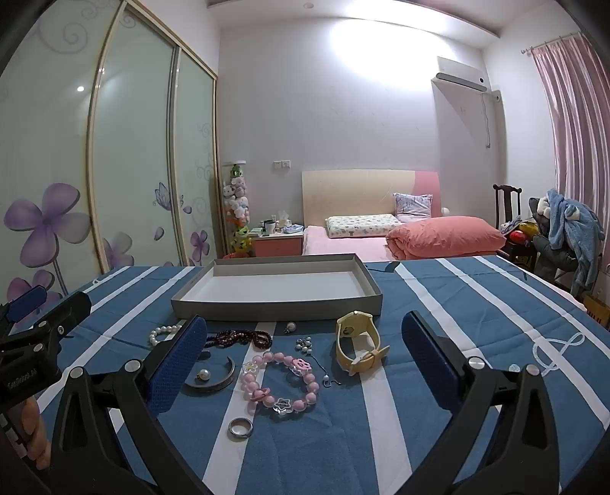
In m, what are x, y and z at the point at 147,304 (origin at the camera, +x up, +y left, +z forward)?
(-0.110, 0.302, 0.369)

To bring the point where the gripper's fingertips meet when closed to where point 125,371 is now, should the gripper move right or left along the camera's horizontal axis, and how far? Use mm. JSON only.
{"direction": "left", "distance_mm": 60}

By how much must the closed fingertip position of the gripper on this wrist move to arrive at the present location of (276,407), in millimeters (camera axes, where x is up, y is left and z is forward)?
(-107, 26, 44)

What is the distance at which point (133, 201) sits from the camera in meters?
1.072

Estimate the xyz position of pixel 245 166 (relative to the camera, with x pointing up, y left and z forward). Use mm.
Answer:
(823, 603, 2264)

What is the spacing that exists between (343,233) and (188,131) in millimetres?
1566

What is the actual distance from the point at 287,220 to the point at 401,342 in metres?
2.064

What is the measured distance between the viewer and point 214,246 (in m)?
2.196

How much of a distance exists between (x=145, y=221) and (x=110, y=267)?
1.350ft

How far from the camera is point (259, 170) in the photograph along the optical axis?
227.2cm

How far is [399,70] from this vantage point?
1915mm

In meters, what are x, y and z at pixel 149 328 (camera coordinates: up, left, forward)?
(-0.128, 0.245, 0.298)

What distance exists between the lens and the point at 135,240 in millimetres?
1104

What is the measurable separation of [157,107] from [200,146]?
70.8 centimetres

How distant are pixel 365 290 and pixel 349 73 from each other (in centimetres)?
251.4

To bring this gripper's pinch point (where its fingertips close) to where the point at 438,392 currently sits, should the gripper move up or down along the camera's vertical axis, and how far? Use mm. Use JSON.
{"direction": "down", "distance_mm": 17}

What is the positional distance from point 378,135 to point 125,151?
2.204 metres

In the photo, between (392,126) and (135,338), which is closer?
(135,338)

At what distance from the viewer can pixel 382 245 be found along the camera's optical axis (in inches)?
65.92

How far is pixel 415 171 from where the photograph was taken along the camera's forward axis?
2.159 meters

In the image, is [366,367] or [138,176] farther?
[138,176]

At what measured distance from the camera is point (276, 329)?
0.307 metres

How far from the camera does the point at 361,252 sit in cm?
154.6

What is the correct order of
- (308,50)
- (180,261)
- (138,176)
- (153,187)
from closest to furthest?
1. (138,176)
2. (153,187)
3. (180,261)
4. (308,50)

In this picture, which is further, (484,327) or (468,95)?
(468,95)

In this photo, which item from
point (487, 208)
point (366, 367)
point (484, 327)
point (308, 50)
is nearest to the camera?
point (366, 367)

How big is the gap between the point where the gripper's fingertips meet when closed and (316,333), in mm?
183
